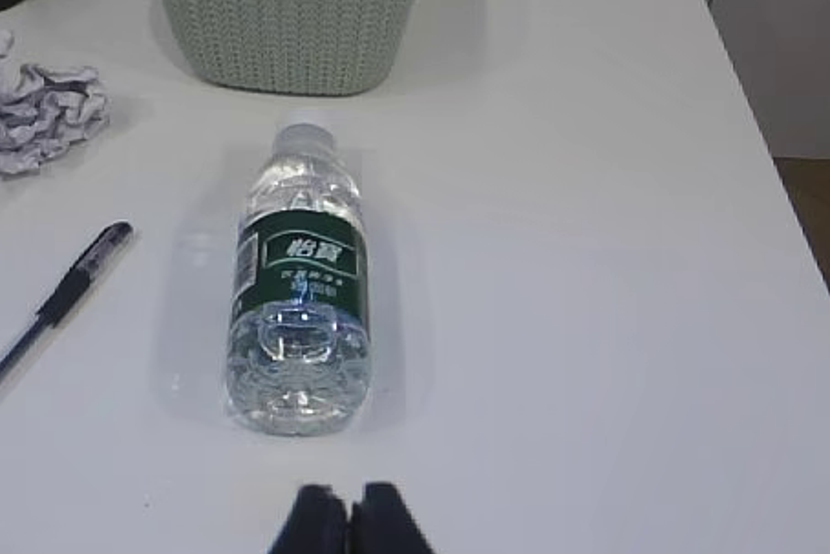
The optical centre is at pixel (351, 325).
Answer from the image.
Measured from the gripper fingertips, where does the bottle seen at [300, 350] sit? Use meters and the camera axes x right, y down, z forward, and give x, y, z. [-0.019, -0.015, 0.233]
